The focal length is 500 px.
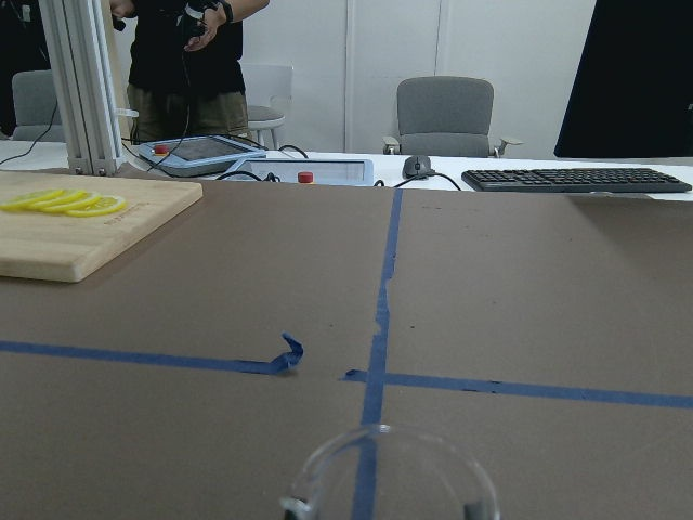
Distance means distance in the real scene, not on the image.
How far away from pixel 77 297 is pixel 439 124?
212.2cm

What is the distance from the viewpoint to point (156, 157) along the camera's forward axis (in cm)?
110.3

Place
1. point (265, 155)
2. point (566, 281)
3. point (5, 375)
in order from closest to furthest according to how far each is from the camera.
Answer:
point (5, 375) → point (566, 281) → point (265, 155)

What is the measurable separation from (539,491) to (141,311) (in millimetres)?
274

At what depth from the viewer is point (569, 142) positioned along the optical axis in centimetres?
66.9

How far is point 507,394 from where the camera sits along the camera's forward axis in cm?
27.6

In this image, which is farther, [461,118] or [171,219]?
[461,118]

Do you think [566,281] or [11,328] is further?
[566,281]

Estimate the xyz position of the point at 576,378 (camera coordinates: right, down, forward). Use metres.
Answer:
(0.133, 0.070, 0.290)

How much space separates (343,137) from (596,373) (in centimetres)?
232.9

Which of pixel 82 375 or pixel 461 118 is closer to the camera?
pixel 82 375

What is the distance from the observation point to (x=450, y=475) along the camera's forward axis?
221 millimetres

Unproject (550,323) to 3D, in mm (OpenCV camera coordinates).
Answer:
(140, 45, 346)

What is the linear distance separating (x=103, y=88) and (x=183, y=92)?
1.05 m

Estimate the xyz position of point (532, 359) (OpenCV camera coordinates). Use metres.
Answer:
(0.113, 0.062, 0.308)

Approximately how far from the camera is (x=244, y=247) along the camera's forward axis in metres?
0.46

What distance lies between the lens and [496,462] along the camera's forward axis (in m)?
0.23

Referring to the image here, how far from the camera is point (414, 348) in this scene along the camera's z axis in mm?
316

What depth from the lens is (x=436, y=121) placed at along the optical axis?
229.2 cm

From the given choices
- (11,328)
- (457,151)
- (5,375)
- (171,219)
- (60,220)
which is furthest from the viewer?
(457,151)

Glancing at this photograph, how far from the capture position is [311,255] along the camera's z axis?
1.478ft

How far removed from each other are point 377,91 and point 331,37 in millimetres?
324

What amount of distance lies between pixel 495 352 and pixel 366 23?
7.546 feet
